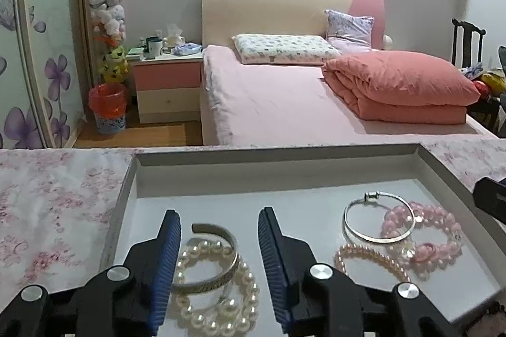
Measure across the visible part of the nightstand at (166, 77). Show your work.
Actual size ~ 46.5 cm
Endpoints: (165, 53), (169, 122)
Size in the image = sqrt((169 - 165)**2 + (122 - 53)**2) = 69 px
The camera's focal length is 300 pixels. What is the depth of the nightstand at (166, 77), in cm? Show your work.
Depth = focal length * actual size / size in the image = 300 * 46.5 / 69 = 202.2 cm
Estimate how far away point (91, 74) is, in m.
2.049
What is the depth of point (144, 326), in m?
0.062
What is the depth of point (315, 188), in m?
0.281
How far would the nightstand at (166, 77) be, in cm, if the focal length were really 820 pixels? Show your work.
Depth = focal length * actual size / size in the image = 820 * 46.5 / 69 = 552.6 cm
